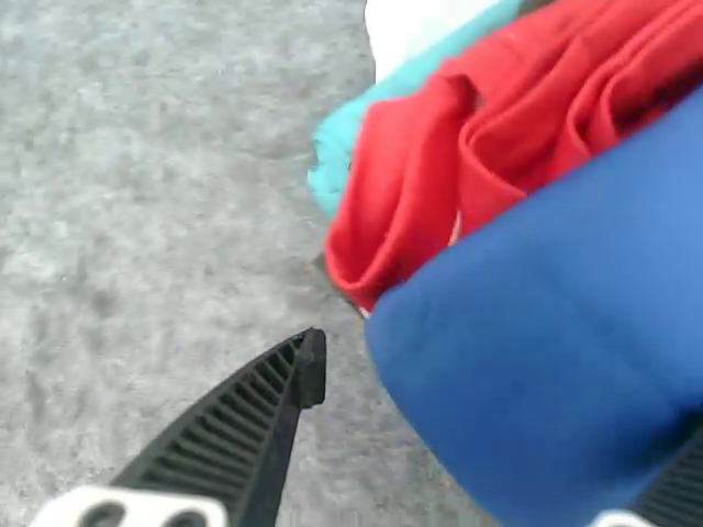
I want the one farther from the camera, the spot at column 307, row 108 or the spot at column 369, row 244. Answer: spot at column 307, row 108
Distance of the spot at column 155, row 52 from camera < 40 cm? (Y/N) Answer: Y
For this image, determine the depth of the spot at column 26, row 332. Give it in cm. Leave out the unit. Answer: 17.9
